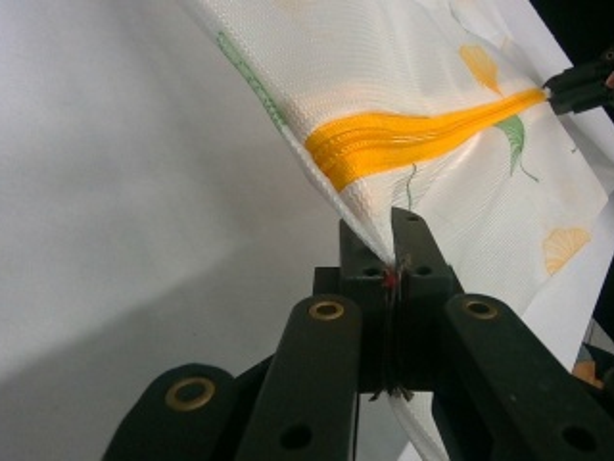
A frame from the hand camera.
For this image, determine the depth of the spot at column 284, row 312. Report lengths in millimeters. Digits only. 128
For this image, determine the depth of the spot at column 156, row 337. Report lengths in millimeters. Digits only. 105
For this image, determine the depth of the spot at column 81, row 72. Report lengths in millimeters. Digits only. 121
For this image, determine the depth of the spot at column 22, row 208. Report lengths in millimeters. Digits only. 100
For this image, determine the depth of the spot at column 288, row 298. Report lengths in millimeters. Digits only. 130
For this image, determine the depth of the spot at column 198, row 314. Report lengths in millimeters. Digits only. 113
